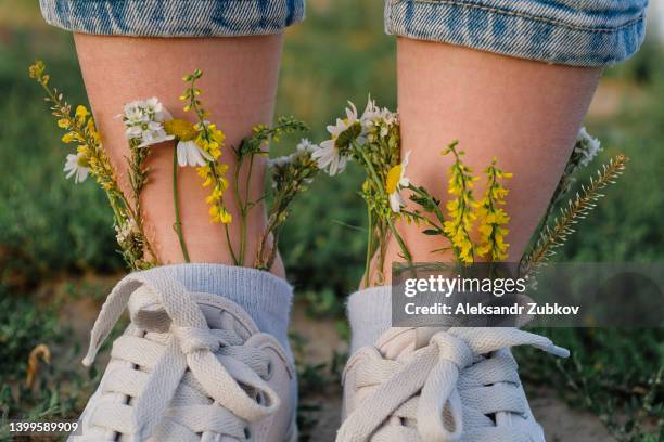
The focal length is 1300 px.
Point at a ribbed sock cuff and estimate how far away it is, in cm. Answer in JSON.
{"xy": [240, 291], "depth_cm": 75.8}
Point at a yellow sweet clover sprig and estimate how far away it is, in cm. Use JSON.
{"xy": [100, 171], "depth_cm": 75.7}
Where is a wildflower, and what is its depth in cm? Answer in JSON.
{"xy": [460, 206], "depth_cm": 70.2}
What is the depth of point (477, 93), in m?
0.713
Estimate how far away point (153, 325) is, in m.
0.741
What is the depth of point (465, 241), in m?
0.711
